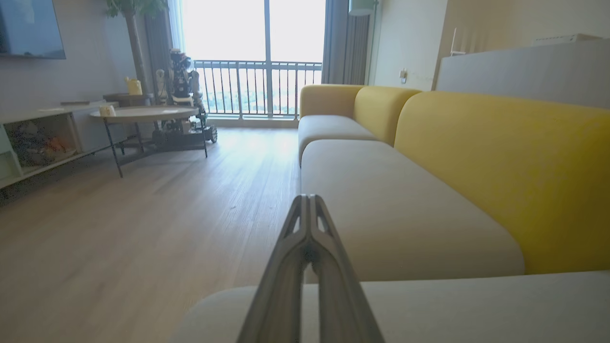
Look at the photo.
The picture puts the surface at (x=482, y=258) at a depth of 0.58 m.
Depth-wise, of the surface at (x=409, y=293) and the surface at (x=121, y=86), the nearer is the surface at (x=409, y=293).
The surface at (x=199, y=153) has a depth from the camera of 2.49 m.
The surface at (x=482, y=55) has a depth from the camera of 1.26 m.
